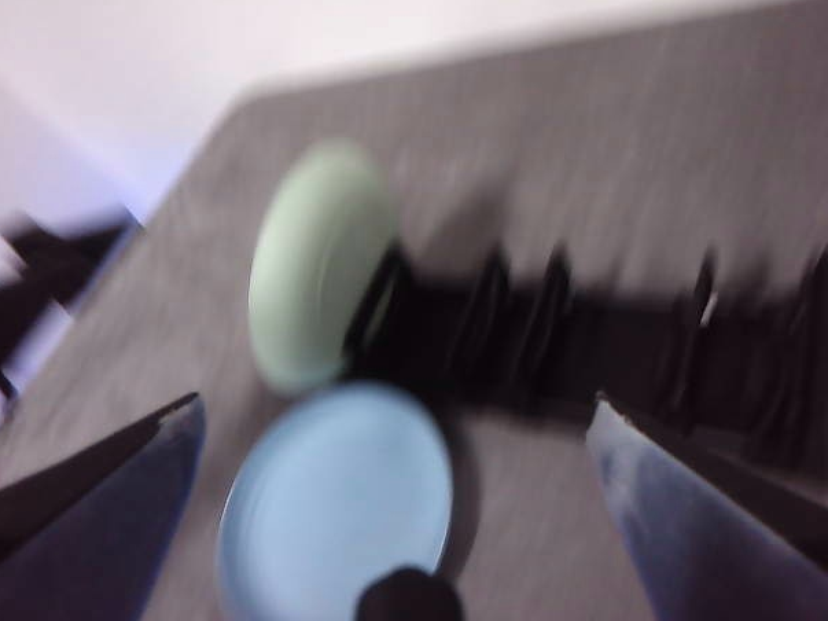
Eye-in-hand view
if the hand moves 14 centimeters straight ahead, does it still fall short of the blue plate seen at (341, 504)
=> Yes
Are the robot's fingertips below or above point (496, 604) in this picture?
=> Above
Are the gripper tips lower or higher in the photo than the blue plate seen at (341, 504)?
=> Higher
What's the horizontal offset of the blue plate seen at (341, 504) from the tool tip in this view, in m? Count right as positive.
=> -0.045
